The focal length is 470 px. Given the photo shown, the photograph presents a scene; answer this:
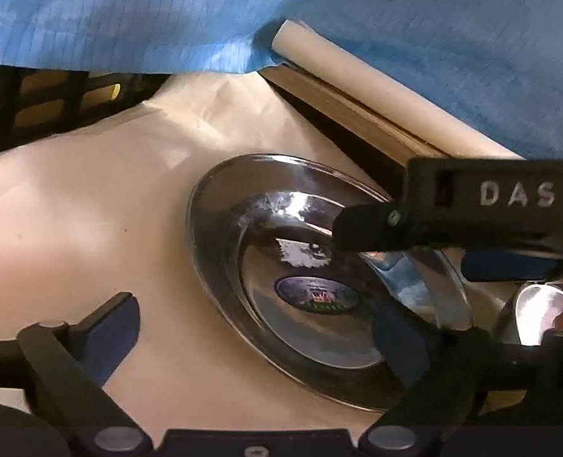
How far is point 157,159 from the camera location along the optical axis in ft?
0.70

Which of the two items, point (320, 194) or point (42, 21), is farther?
point (320, 194)

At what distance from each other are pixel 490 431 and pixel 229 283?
13.5cm

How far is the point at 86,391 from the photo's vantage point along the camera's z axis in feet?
0.24

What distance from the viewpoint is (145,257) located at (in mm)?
180

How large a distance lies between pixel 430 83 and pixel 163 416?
0.783ft

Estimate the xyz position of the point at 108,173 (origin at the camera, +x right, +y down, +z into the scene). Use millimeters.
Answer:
(-72, -23, 185)

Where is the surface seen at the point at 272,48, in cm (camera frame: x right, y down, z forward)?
(-0.4, -10.0, 24.6)

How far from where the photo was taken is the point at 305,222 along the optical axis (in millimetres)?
247

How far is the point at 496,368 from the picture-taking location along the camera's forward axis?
84mm

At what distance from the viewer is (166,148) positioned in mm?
224

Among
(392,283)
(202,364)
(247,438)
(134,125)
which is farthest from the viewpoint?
(392,283)

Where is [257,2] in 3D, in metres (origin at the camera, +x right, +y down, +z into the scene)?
(-0.011, -0.116, 0.221)

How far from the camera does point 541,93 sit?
0.862 ft

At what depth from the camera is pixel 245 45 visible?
0.787 ft

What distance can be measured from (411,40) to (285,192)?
4.73 inches

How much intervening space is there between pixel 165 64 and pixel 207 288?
4.45 inches

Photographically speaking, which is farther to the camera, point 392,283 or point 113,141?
point 392,283

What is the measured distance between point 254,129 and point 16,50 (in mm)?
150

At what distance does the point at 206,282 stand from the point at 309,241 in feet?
0.30

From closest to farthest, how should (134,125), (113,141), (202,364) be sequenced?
(202,364) < (113,141) < (134,125)

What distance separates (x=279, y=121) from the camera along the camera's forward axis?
268 mm

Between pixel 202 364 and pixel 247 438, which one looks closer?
pixel 247 438
